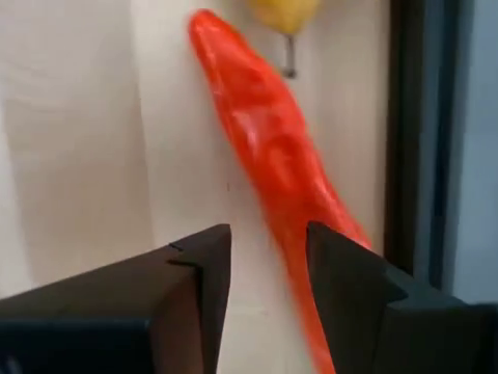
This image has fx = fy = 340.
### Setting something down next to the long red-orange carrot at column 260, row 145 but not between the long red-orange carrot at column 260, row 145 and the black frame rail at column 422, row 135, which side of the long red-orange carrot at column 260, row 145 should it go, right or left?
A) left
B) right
A)

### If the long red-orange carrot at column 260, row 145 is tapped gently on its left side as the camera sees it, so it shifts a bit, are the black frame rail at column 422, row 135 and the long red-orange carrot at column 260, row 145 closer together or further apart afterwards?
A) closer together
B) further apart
A)

